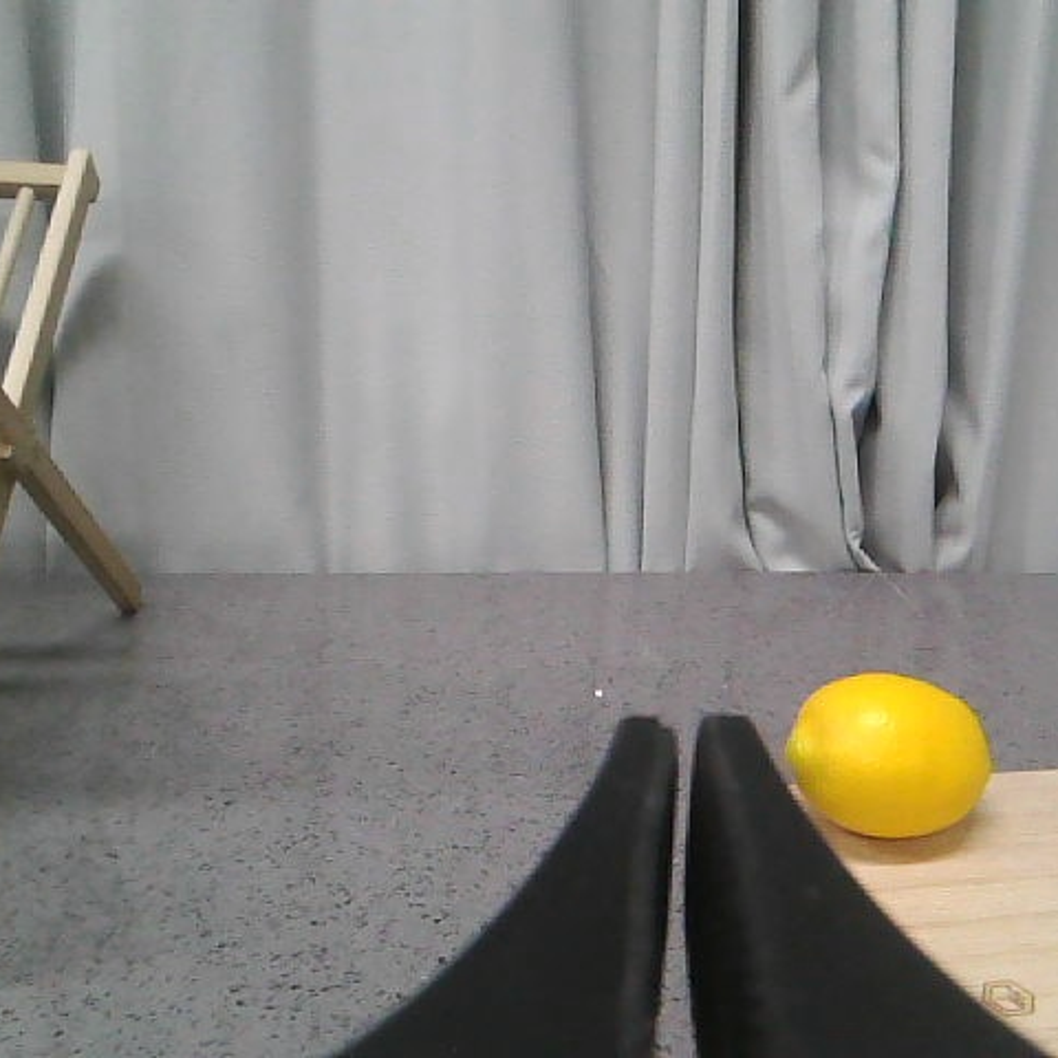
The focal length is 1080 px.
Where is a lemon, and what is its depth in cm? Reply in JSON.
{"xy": [889, 757], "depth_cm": 41.2}
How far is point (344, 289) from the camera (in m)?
0.741
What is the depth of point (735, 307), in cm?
76.2
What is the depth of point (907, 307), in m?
0.759
